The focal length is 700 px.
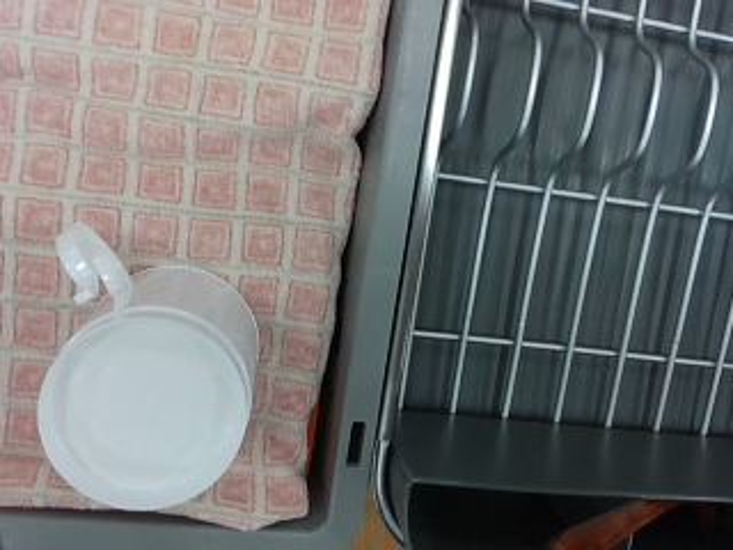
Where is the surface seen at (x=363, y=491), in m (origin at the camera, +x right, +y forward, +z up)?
(-0.007, 0.305, -0.095)

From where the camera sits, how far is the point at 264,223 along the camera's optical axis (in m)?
0.299

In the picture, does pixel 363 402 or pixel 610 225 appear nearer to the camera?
pixel 363 402

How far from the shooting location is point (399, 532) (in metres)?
0.300

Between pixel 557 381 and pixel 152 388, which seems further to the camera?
pixel 557 381

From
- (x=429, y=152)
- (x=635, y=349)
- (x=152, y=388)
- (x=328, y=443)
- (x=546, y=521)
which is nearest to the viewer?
(x=152, y=388)

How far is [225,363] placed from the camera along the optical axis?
0.750 ft

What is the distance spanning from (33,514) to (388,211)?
0.619 ft

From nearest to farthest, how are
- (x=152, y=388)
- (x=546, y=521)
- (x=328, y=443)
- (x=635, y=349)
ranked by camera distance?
(x=152, y=388), (x=328, y=443), (x=546, y=521), (x=635, y=349)

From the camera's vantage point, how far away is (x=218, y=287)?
0.965ft

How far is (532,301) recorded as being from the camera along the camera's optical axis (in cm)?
39.1

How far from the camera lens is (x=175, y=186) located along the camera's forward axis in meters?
0.298

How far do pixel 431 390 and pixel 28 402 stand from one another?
19.9 cm

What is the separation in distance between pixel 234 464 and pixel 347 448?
0.162 ft

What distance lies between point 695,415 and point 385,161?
263mm

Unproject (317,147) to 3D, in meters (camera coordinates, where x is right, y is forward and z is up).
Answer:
(-0.026, 0.302, 0.054)

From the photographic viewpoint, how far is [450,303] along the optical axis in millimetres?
385

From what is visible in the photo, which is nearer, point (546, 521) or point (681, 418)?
point (546, 521)

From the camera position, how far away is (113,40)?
0.915 ft

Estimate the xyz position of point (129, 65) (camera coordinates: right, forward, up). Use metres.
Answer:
(-0.100, 0.284, 0.084)

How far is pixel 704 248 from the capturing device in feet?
1.316

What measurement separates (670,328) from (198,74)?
29.1cm

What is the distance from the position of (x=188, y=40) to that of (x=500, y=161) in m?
0.157
